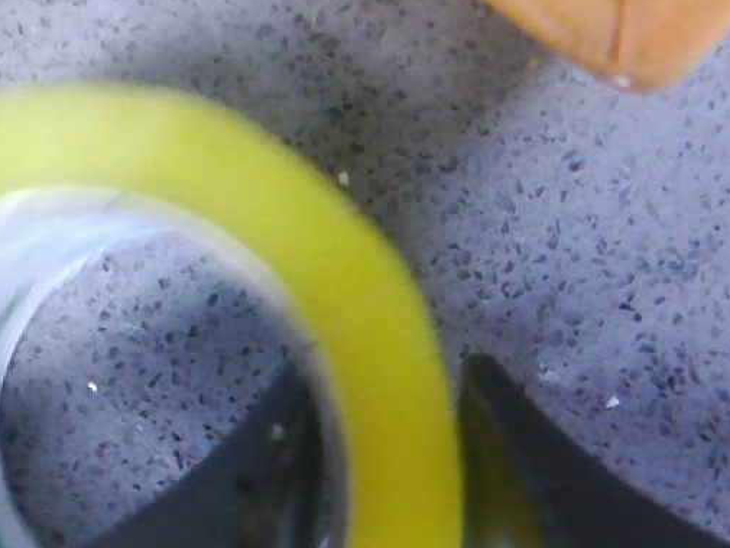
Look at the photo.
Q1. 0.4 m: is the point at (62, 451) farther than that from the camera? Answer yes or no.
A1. no

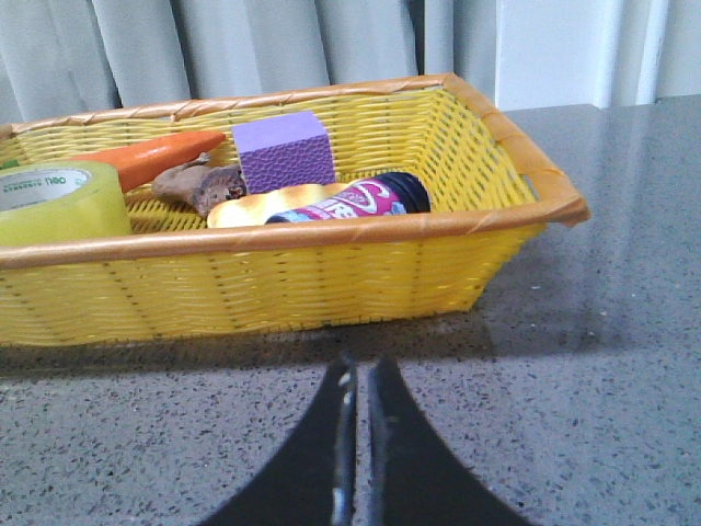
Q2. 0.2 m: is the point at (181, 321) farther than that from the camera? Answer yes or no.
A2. yes

